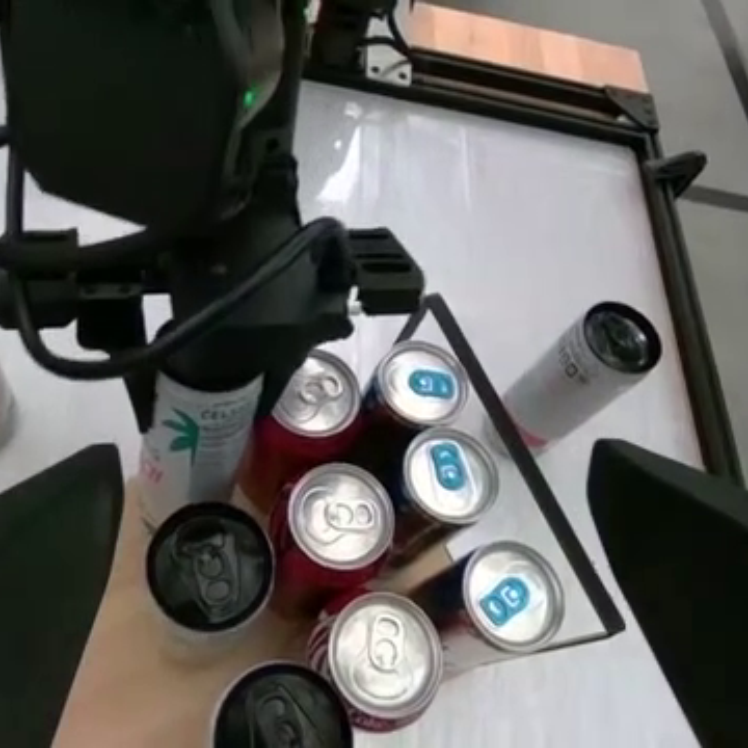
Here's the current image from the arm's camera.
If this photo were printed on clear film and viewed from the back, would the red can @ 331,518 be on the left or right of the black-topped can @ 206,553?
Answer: Left.
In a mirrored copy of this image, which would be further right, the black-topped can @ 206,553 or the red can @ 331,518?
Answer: The black-topped can.
